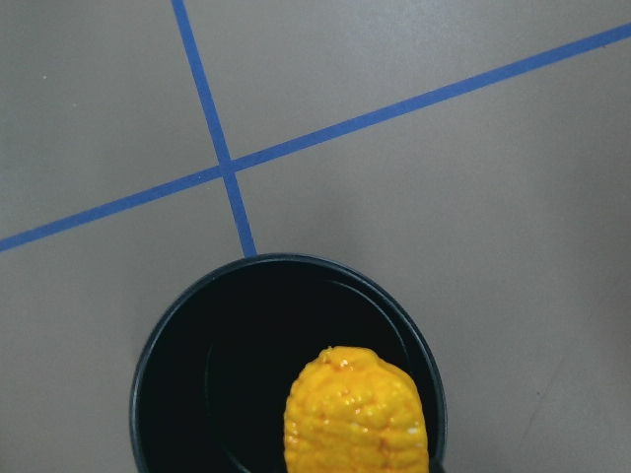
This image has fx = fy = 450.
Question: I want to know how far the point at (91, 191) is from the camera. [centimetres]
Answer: 37.2 cm

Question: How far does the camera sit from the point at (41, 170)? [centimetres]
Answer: 38.1 cm

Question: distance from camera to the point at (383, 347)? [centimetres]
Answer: 32.0 cm

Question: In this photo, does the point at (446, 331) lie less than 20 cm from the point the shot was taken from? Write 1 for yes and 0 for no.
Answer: 0

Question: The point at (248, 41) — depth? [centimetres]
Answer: 36.9 cm

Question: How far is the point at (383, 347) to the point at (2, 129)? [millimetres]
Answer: 368 mm

